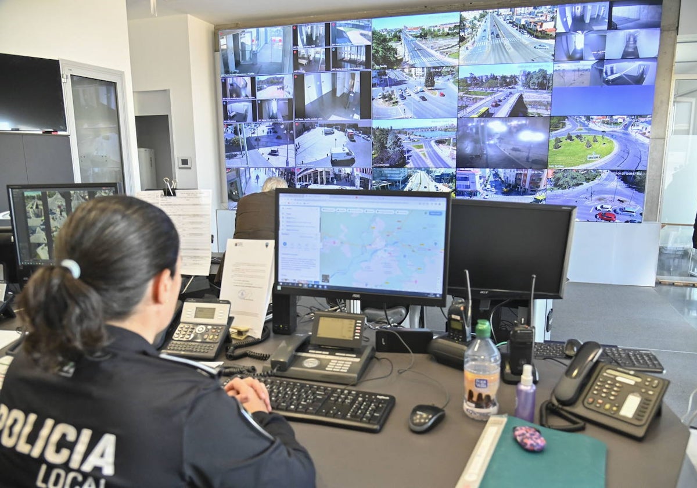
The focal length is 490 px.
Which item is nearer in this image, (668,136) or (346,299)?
(346,299)

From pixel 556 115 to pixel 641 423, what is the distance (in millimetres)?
4699

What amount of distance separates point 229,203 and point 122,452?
231 inches

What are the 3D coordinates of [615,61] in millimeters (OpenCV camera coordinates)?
(2702, -1845, 4922)

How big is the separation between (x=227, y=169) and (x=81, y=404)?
19.3 feet

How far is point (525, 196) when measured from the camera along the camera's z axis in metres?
5.38

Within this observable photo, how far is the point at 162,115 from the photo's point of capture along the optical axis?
667cm

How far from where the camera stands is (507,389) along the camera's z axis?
1268 mm

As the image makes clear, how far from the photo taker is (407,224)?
1.41 metres

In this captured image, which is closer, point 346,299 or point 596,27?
point 346,299

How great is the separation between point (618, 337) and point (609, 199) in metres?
2.01

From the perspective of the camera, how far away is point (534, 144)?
17.2 feet

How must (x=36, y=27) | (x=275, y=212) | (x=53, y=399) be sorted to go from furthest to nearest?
(x=36, y=27) → (x=275, y=212) → (x=53, y=399)

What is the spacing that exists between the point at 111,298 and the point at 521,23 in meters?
5.40

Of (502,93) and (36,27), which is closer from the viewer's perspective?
(36,27)

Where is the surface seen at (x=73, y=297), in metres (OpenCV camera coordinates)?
(-0.41, 0.08, 0.73)

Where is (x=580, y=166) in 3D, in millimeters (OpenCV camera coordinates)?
(2450, -819, 5145)

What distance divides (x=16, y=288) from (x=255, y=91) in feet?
14.4

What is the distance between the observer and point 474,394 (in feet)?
3.71

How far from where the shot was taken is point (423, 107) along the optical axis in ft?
18.2

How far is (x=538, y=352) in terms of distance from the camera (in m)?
1.52

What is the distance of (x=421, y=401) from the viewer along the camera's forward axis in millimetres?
1216

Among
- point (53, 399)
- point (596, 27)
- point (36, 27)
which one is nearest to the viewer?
point (53, 399)
